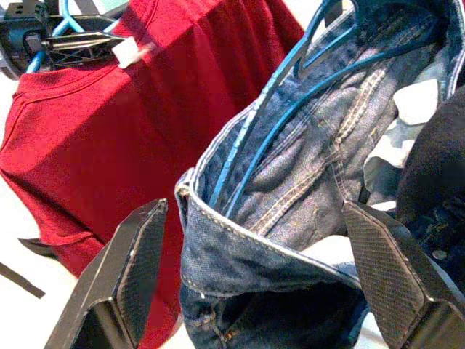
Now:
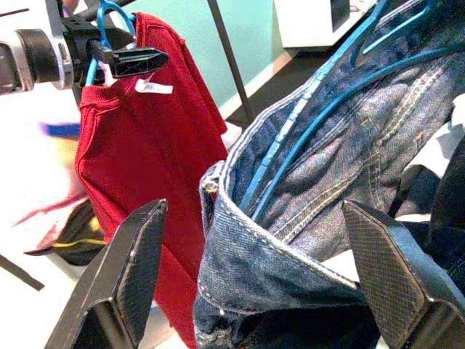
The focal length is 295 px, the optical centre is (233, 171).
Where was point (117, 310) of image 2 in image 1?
on the gripper
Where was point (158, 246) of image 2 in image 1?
on the gripper
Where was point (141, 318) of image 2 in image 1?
on the gripper
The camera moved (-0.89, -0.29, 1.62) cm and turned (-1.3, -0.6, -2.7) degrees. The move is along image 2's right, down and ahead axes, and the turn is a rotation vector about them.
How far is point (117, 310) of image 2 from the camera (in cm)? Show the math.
In image 1: it moves with the camera, so can't triangulate
Depth ≈ 6.8 cm
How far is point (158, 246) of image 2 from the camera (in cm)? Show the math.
In image 1: it moves with the camera, so can't triangulate
Depth ≈ 9.7 cm
